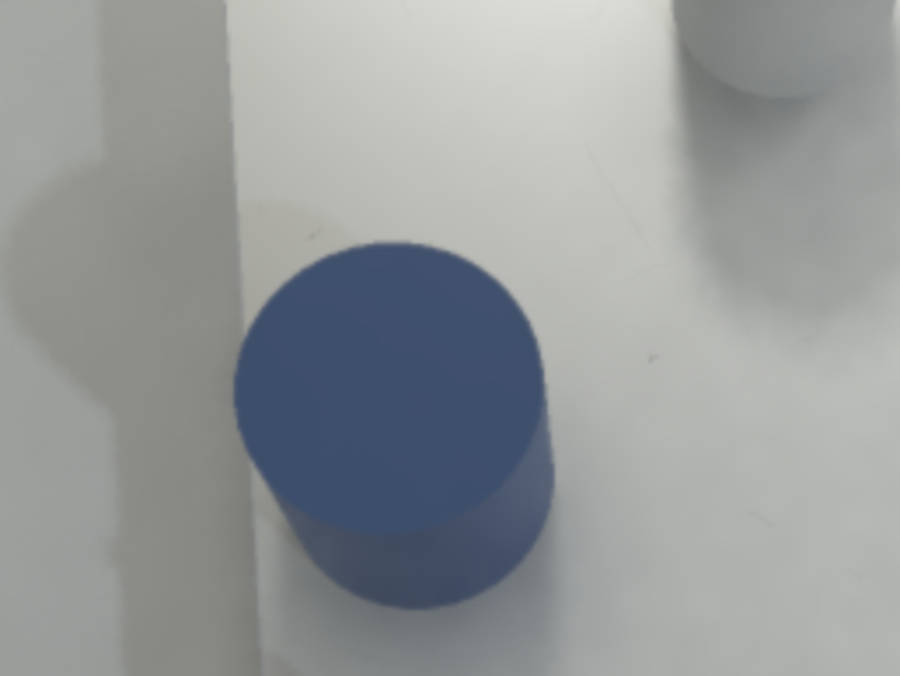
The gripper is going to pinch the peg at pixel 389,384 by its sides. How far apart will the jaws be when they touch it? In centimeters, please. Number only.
4
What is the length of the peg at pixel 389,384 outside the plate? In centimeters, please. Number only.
4
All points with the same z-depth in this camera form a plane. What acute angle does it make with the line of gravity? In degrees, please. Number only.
69
